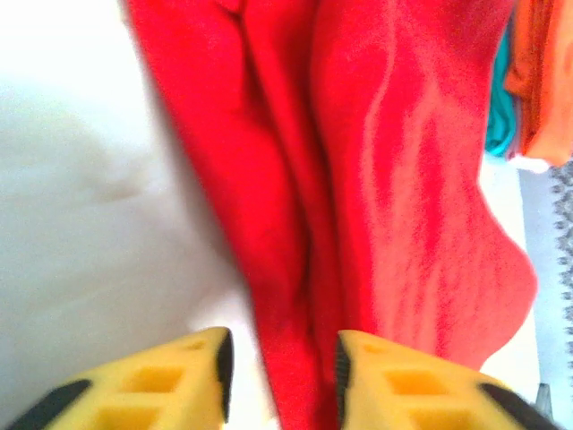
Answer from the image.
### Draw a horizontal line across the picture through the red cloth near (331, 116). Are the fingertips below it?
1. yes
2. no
1. yes

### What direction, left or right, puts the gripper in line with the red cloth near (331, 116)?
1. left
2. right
2. right

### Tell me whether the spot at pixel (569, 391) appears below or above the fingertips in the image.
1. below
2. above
1. below

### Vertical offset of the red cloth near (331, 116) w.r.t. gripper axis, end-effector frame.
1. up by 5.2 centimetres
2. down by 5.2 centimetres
1. up by 5.2 centimetres

